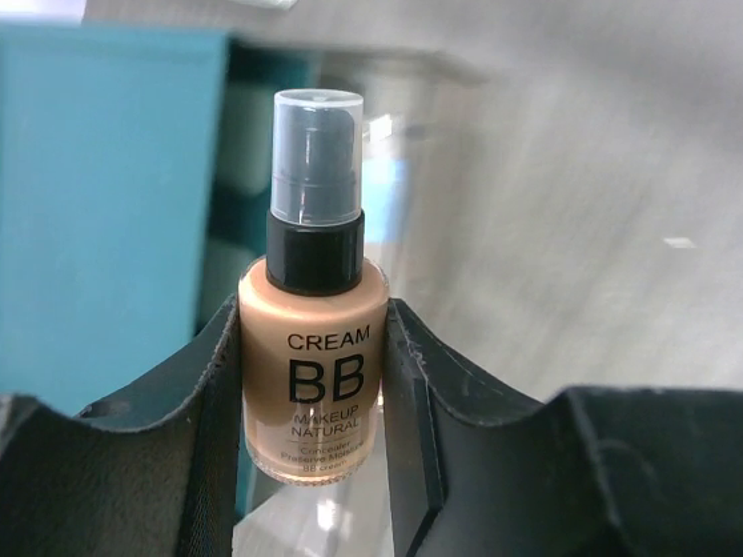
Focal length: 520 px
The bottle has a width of 0.034 m.
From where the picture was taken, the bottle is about 0.115 m away.
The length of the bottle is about 0.094 m.
